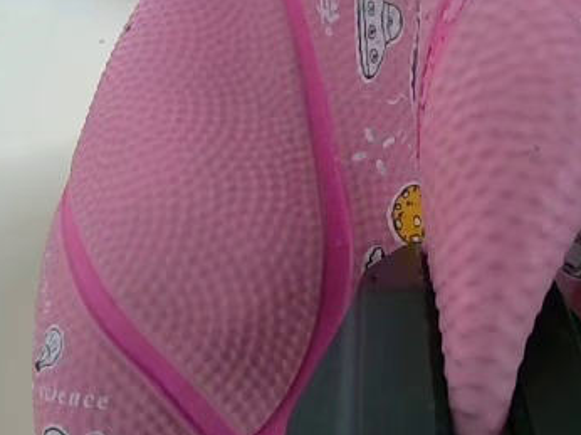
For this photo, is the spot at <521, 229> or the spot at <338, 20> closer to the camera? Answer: The spot at <521, 229>
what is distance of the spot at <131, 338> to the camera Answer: 10.5 cm
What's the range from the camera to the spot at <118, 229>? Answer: 11.2 cm
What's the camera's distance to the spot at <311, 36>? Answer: 11.7 cm
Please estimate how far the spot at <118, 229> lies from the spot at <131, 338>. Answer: 1.8 cm
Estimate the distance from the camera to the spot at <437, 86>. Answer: 7.1 cm
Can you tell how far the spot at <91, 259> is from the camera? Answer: 11.3 cm
